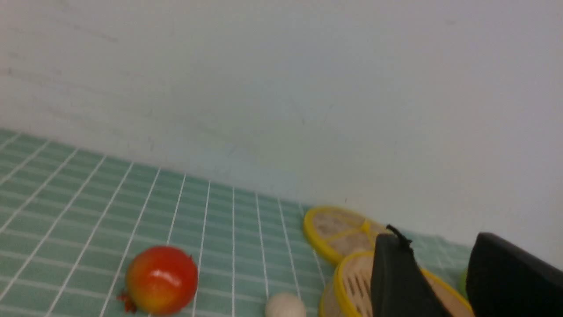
### The surface at (447, 171) vs the surface at (343, 292): is the first one nearer the camera?
no

### How far does the surface at (19, 50) lie from the point of view of this shot? I need it in millimeters. Just the number.
652

### depth from camera for the surface at (120, 20)
I need it in millimeters. Just the number.
649

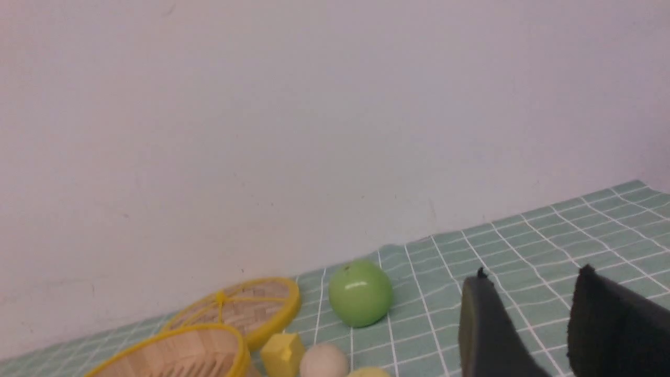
### The surface at (532, 311) vs the surface at (120, 258): is the first one nearer the camera?
yes

### How far does the surface at (64, 40) lie from the point of view of this shot? I need it in millimeters. Just the number.
716

### depth from camera for the surface at (386, 308)
I need it in millimeters. Just the number.
581

